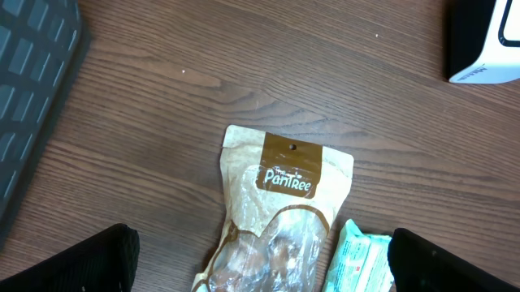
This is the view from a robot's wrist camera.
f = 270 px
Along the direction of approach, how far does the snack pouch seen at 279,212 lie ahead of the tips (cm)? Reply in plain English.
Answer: The axial distance from the jaws to the snack pouch seen at 279,212 is 15.2 centimeters.
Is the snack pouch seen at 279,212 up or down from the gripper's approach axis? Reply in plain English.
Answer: In the end effector's frame, the vertical direction toward the snack pouch seen at 279,212 is down.
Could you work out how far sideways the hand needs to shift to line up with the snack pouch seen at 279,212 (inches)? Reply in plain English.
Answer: The TCP must translate sideways to align with the snack pouch seen at 279,212, by 0.8 inches right.
